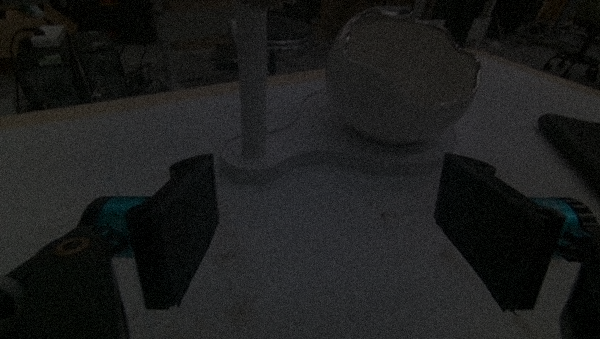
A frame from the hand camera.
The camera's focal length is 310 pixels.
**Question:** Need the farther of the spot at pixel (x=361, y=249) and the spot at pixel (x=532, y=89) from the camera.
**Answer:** spot at pixel (x=532, y=89)

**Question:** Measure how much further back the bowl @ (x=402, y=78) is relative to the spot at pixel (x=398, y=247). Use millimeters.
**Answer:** 114

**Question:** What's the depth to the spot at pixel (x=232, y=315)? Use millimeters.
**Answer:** 170

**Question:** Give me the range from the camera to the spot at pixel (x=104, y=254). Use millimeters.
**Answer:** 60

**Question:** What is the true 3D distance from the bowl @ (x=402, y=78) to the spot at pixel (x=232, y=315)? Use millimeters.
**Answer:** 283

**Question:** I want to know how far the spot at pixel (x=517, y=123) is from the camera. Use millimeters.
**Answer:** 389

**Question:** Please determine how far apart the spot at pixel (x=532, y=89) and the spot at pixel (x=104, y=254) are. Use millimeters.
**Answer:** 614

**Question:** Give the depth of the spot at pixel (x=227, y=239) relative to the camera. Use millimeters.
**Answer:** 211

